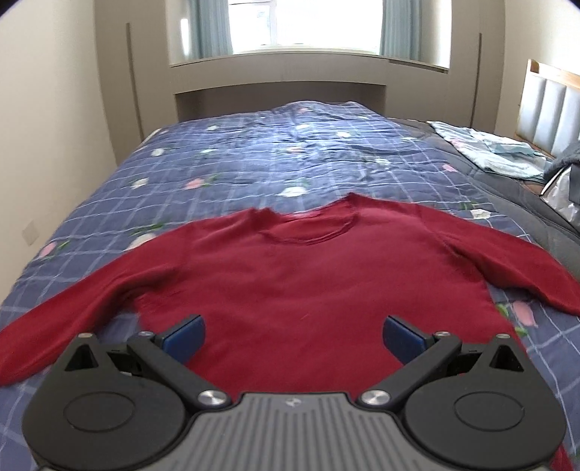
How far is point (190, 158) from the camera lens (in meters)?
0.723

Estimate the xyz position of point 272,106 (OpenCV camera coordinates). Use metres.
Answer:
(-0.124, -0.889, 1.783)

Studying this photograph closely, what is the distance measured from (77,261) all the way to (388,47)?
7.753 feet

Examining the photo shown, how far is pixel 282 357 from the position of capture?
0.240 meters

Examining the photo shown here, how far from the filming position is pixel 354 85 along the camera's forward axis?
5.426 ft

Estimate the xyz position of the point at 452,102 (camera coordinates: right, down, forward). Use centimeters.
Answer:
(115.9, -97.8, 160.0)

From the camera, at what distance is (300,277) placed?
1.045 ft

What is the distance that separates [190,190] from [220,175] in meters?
0.085

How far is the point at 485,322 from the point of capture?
238 mm

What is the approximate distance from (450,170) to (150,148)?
3.004 feet

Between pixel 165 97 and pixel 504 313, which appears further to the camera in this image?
pixel 165 97

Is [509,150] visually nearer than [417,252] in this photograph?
No

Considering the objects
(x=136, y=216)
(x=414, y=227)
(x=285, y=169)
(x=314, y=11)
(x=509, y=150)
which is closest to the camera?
(x=414, y=227)

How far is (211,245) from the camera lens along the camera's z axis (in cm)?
37.9

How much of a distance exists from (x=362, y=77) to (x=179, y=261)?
1696mm

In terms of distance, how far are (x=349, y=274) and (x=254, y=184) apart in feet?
1.089

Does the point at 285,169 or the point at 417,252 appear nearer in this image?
the point at 417,252

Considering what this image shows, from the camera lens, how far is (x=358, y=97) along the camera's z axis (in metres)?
1.707

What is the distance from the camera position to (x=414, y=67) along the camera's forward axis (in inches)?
58.33

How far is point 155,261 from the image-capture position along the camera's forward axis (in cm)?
34.1

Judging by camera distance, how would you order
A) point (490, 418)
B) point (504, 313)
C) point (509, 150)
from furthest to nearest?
point (509, 150) → point (504, 313) → point (490, 418)

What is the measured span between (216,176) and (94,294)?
380 millimetres

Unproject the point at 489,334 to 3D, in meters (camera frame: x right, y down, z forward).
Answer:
(0.209, 0.102, 0.224)
